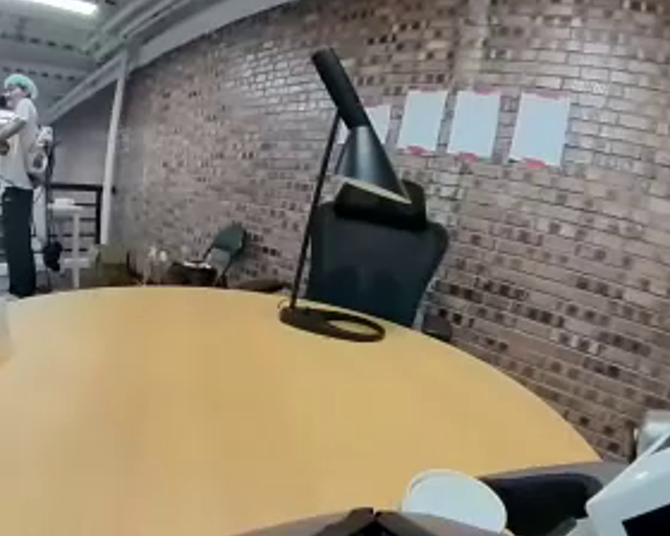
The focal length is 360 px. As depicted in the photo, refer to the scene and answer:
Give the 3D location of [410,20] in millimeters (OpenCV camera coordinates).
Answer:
(371, -1354, 1807)

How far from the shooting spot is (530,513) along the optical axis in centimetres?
14.6

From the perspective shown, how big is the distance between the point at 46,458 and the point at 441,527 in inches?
12.80

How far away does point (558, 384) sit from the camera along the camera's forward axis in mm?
1299

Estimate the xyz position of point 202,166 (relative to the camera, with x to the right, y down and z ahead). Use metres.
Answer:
(-1.112, -0.872, 3.025)

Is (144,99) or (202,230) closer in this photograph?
(202,230)

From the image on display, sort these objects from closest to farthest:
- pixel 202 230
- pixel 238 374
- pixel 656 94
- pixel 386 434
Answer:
pixel 386 434, pixel 238 374, pixel 656 94, pixel 202 230

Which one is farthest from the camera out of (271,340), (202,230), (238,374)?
(202,230)

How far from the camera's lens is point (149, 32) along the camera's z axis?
11.964 ft

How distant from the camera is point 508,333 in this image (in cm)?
145.2

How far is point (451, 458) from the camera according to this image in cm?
32.6

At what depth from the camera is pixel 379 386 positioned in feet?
1.57

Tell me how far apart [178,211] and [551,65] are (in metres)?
3.04

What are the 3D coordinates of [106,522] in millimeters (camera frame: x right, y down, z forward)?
(-163, 165, 190)

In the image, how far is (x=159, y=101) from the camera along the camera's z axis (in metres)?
3.60

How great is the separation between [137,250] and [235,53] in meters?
2.31

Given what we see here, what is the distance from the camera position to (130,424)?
1.004 feet

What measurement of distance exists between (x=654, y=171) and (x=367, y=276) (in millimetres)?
1209

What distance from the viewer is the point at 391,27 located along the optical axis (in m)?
1.88

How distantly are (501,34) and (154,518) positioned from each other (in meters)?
2.02

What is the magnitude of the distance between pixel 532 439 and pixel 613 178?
4.333ft

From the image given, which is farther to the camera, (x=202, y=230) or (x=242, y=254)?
(x=202, y=230)
